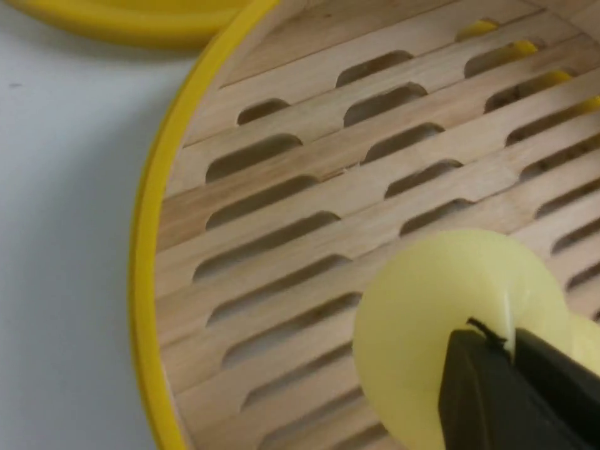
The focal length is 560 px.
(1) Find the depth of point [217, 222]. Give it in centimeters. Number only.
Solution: 18.1
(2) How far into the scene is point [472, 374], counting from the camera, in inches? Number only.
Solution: 3.9
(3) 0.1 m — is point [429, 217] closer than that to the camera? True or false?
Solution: false
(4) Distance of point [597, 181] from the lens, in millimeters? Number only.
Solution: 219
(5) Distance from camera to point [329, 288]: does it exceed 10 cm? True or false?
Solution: true
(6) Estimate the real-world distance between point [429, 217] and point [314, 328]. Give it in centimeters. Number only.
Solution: 5.7
